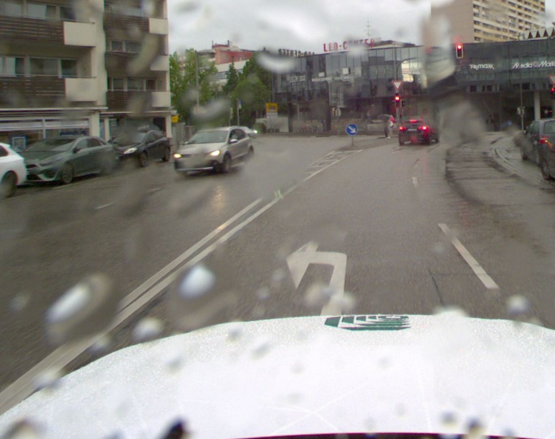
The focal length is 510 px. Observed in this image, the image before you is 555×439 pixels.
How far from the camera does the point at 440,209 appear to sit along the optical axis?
8.60 m

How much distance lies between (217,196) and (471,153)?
42.2 feet

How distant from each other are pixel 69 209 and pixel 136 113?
30.0 metres

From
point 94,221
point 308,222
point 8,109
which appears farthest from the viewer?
point 8,109

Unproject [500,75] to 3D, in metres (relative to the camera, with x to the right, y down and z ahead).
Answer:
(31.30, -19.52, 66.23)

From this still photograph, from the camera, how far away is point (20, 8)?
2665 centimetres

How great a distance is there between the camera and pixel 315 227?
24.6ft

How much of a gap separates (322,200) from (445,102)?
70008mm

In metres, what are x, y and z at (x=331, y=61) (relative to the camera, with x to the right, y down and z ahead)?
(2.75, -7.72, 24.78)

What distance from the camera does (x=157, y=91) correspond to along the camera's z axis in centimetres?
4182

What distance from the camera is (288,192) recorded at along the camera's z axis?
11.1 meters

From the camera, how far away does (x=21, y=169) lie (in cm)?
1492

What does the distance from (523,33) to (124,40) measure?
4896 centimetres

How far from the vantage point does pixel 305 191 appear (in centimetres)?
1138

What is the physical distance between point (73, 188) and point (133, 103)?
2657cm

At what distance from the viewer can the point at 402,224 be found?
24.5 feet

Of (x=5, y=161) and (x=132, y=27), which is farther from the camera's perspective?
(x=132, y=27)

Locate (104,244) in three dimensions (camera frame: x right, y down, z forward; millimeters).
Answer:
(-2180, 270, 7371)

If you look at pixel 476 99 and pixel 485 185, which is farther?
pixel 476 99

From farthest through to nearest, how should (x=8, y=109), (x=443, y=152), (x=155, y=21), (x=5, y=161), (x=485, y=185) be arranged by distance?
(x=155, y=21) > (x=8, y=109) > (x=443, y=152) > (x=5, y=161) > (x=485, y=185)

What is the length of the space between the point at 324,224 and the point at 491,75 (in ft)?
226

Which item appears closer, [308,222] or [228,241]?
[228,241]

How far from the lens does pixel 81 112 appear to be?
90.1 feet
